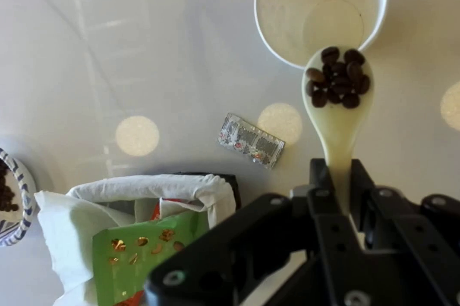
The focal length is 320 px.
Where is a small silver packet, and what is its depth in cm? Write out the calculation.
Pixel: (251, 140)
Edges: (222, 126), (280, 157)
Span in the image = √((280 - 222)² + (157 - 126)²) = 66 px
Actual span ≈ 7.5 cm
Distance from the camera = focal length × actual span / span in the image = 320 × 7.5 / 66 = 36.4 cm
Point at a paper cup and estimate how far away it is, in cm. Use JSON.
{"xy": [283, 27], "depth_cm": 26.7}
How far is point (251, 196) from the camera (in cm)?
37.0
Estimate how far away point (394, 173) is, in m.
0.326
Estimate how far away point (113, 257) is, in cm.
27.8
